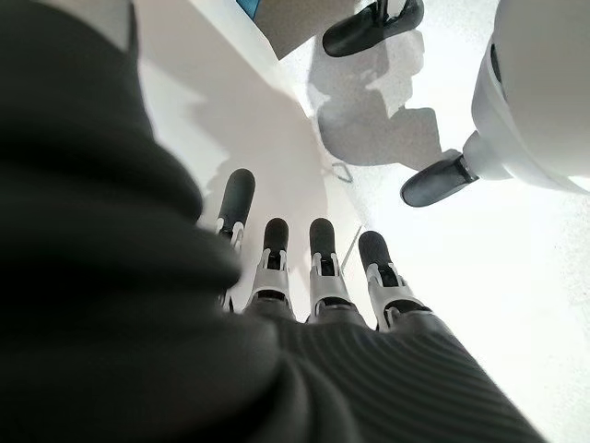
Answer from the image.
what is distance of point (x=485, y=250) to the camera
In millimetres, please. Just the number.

533

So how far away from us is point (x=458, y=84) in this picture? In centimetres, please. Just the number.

50.8

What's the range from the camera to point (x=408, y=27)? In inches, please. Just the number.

19.9

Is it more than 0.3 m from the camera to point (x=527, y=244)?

yep

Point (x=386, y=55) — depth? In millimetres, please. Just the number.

545

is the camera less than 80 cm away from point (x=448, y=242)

yep

